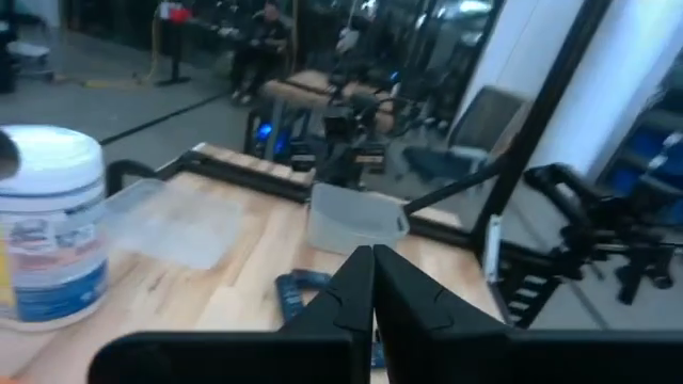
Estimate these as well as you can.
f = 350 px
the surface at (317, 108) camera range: 207.5 centimeters.
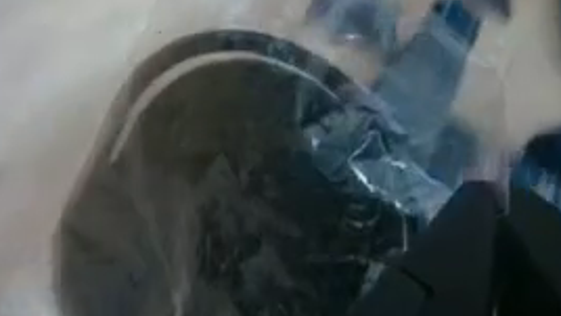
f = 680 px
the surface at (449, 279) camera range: 7.1 centimeters.
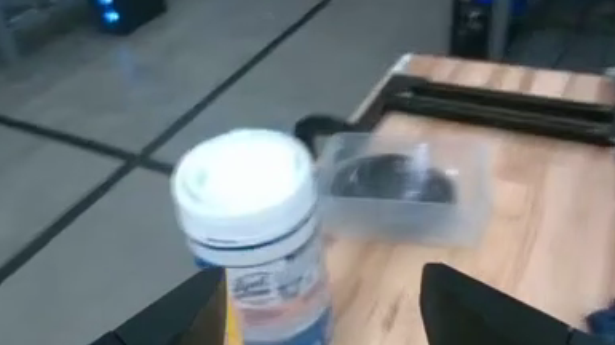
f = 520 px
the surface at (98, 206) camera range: 217.4 centimeters.
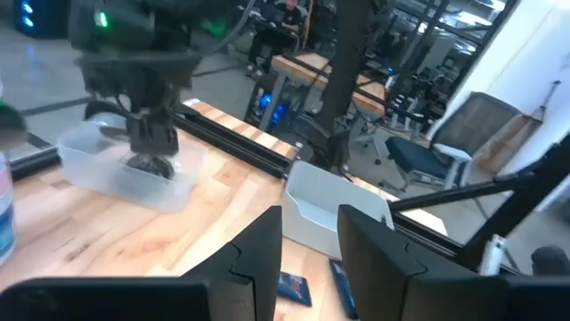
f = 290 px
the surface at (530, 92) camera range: 325.9 centimeters.
